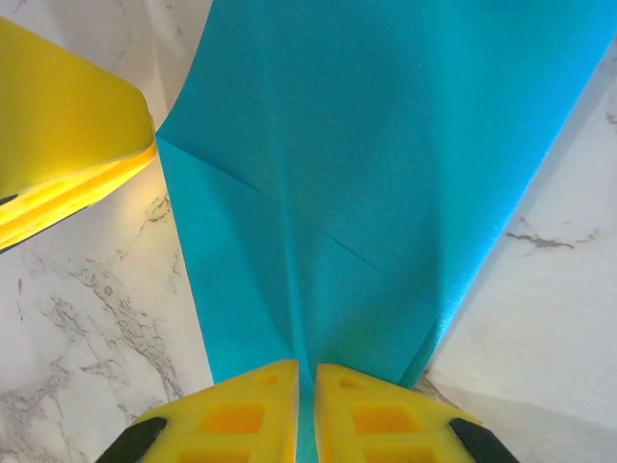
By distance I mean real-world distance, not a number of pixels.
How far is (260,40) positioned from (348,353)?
3.21 inches

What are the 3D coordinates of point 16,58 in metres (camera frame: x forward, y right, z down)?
(0.069, -0.054, -0.032)

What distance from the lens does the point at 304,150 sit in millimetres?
91

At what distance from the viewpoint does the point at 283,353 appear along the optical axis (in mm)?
98

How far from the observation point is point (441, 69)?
7.3 cm

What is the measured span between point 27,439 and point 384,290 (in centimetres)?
21.0

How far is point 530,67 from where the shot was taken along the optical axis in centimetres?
6.5

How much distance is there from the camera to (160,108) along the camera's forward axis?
12.4 centimetres

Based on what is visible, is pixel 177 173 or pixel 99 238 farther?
pixel 99 238

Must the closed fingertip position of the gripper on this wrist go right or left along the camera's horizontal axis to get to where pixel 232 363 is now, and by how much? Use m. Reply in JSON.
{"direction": "left", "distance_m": 0.022}

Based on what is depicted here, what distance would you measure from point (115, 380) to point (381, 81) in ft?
0.463

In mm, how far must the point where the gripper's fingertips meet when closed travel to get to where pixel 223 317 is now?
32

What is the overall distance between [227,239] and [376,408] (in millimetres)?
59

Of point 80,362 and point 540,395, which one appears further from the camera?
point 80,362

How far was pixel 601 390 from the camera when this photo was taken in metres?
0.064

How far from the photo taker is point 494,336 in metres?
0.073

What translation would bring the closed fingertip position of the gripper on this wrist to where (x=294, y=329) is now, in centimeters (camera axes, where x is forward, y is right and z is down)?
(0.2, -0.4, -1.2)

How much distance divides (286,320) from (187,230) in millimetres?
43

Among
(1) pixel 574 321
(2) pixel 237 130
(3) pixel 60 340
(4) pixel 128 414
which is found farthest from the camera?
(3) pixel 60 340

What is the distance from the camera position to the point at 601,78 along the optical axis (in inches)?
2.47

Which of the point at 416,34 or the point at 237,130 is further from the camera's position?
the point at 237,130

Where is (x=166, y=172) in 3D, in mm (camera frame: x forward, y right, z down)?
(119, -45, -20)

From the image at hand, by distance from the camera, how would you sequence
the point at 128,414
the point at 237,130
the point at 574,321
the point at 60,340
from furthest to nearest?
the point at 60,340, the point at 128,414, the point at 237,130, the point at 574,321

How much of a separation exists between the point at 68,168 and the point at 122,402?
4.07 inches

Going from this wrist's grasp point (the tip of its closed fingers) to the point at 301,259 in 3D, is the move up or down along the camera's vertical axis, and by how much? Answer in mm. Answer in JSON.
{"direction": "up", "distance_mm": 30}

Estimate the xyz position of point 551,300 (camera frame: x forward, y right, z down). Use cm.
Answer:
(6.8, 4.4, 1.2)

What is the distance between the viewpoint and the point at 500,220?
0.230 feet
